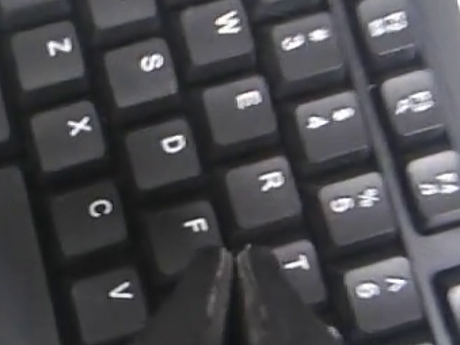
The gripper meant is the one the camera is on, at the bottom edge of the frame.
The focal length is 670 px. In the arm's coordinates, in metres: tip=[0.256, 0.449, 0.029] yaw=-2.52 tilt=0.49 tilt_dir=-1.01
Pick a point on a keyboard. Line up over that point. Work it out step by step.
Keyboard: at (132, 56)
Spot straight below the gripper: (226, 314)
Gap right in the picture ≈ -0.022 m
Gap up in the picture ≈ 0.057 m
Picture right, in the arm's axes = (cos(yaw), sin(yaw)) = (cos(-2.52), sin(-2.52)) = (-0.813, -0.582)
Picture up, in the arm's axes = (-sin(yaw), cos(yaw)) = (0.582, -0.813)
Move = gap right * picture right + gap up * picture up = -0.022 * (-0.813, -0.582) + 0.057 * (0.582, -0.813) = (0.051, -0.034) m
New position = tip + move = (0.256, 0.449) + (0.051, -0.034) = (0.307, 0.415) m
Length of the move = sqrt(0.051^2 + (-0.034)^2) = 0.061 m
Lined up to begin with (within 0.02 m)? 0.061 >= 0.02, so no
